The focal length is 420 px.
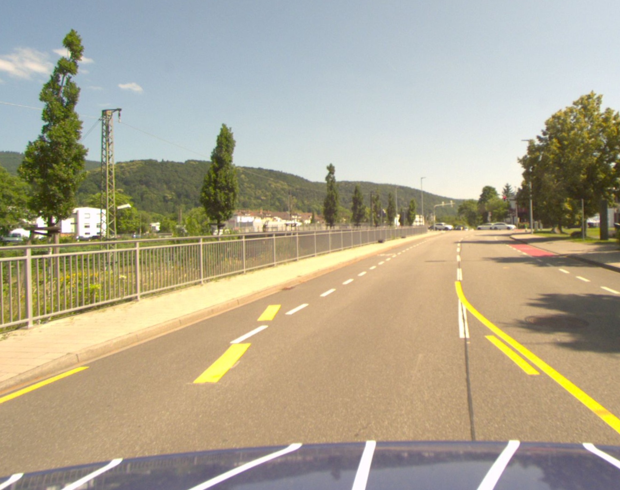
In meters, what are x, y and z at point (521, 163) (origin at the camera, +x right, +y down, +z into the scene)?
(17.32, -6.64, 31.94)

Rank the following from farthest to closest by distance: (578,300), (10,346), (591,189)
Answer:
(591,189)
(578,300)
(10,346)

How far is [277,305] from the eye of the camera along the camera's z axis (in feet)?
31.7

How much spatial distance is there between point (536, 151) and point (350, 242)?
1622cm

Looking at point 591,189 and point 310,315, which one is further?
point 591,189

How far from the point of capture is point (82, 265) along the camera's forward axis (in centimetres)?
846

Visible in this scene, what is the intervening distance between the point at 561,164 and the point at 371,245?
1609 cm

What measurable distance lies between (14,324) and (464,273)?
37.8 feet

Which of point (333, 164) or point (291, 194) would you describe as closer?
point (291, 194)

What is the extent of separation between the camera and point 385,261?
19533 millimetres

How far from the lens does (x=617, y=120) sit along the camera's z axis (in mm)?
27094

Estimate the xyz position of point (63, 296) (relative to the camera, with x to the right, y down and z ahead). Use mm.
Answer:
(-4722, 986, 9232)

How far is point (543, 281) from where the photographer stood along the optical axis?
36.7 feet

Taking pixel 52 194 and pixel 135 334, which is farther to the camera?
pixel 52 194

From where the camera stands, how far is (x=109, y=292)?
392 inches

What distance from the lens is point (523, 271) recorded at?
13609mm

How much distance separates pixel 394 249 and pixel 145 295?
67.4ft

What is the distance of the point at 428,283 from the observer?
11.8 m

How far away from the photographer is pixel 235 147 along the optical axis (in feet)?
55.5

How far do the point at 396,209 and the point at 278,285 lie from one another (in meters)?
39.2

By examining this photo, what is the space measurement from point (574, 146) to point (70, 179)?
3028cm

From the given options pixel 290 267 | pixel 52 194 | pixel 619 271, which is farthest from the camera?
pixel 290 267

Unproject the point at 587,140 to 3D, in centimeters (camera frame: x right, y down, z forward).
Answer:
(1956, -731, 2686)
